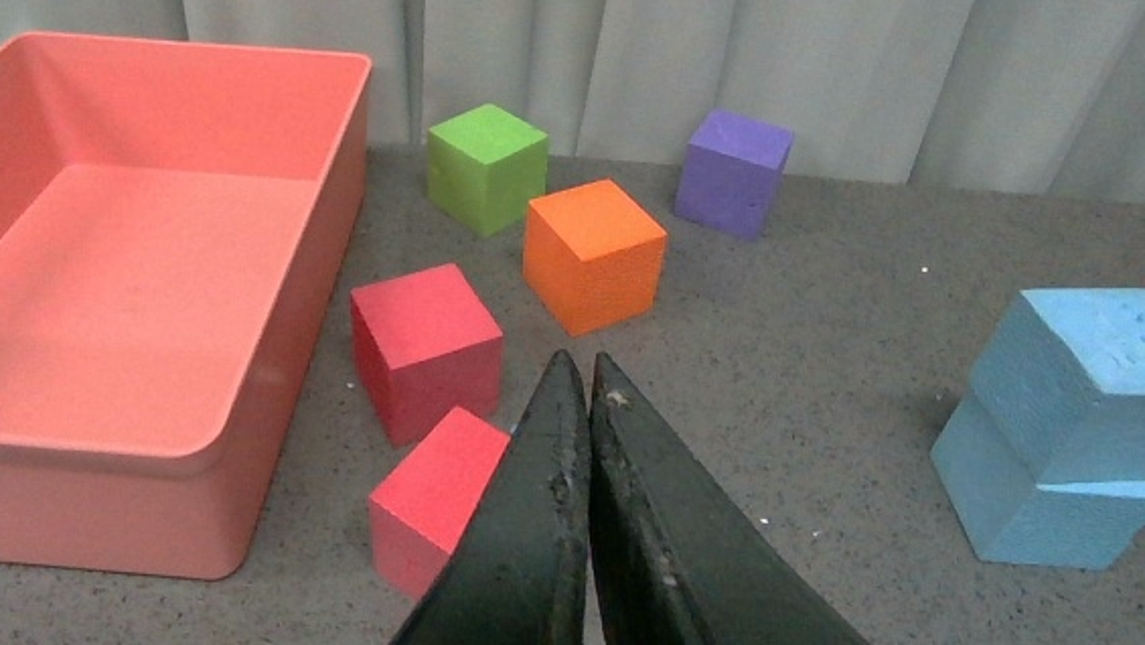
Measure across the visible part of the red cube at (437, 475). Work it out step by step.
Real size ≈ 7.8 cm
Edges: (383, 575), (472, 414)
Size in pixels = √((472 − 383)² + (575 − 414)²) = 184 px
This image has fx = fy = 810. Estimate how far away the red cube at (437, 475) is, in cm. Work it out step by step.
Depth = focal length × real size / size in pixels = 810 × 7.8 / 184 = 34.3 cm
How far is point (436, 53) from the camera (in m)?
0.609
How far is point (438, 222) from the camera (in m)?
0.572
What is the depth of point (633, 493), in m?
0.075
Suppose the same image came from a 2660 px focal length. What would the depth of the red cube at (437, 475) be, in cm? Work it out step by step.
Depth = focal length × real size / size in pixels = 2660 × 7.8 / 184 = 112.8 cm
